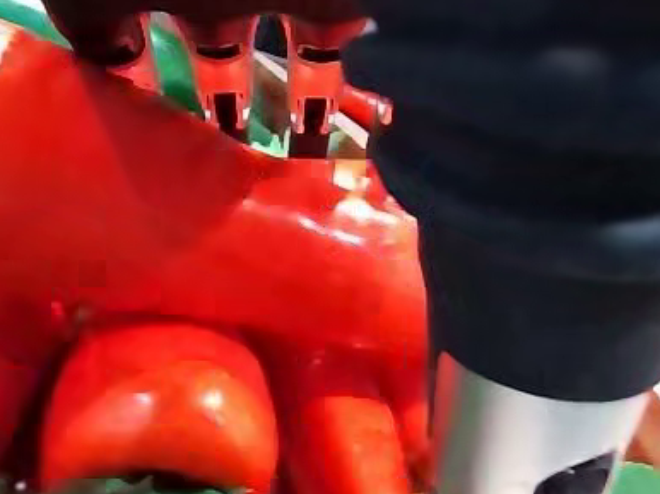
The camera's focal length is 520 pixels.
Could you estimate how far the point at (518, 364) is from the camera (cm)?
About 6.5 centimeters.
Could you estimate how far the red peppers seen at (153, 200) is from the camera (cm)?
About 7.7 centimeters.
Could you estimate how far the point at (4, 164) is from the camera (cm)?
About 7.0 centimeters.
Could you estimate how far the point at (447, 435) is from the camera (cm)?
About 7.2 centimeters.
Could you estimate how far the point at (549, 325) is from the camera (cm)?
About 6.0 centimeters.
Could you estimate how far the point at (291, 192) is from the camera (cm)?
About 8.6 centimeters.
